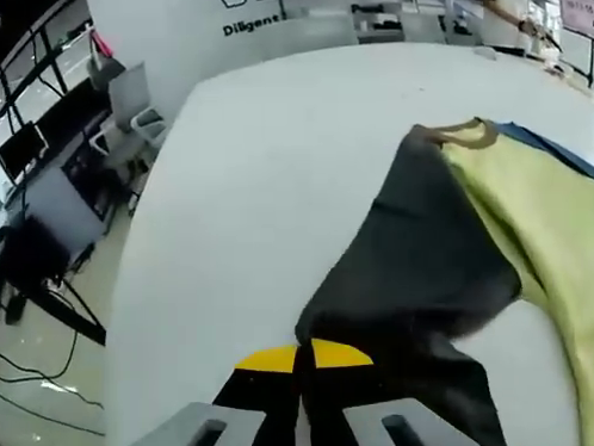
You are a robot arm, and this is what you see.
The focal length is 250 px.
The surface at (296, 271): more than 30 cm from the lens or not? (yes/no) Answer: No
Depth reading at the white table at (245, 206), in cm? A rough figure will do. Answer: 24 cm
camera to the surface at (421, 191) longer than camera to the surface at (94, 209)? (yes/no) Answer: No
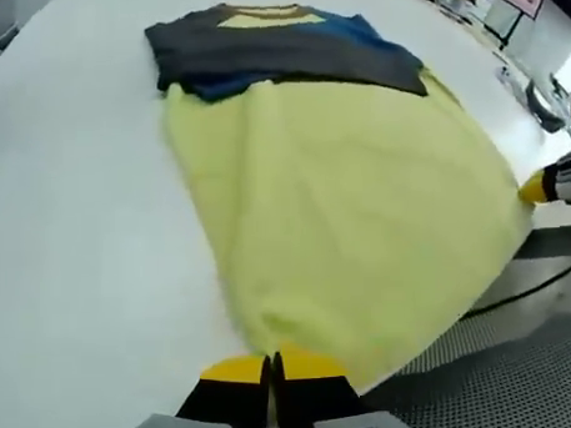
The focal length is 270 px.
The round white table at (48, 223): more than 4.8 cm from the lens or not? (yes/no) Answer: Yes
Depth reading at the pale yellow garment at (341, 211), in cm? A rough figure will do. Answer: 16 cm
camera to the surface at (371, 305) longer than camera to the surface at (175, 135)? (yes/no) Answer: No
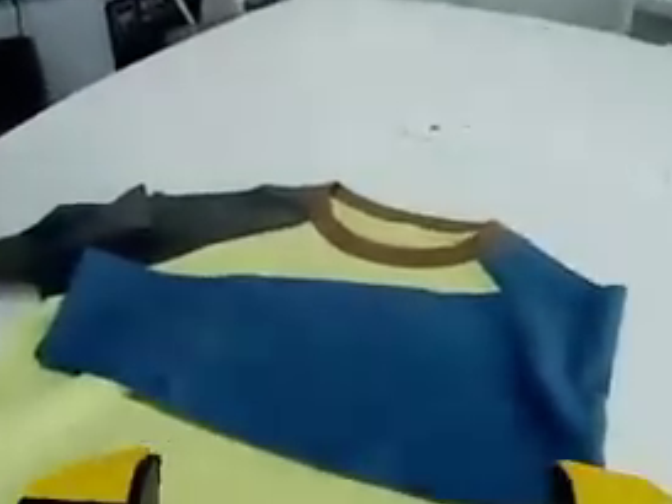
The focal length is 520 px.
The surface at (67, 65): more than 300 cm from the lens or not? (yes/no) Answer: No
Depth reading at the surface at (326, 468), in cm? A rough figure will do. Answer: 22 cm
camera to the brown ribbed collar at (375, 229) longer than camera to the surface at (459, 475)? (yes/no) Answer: Yes
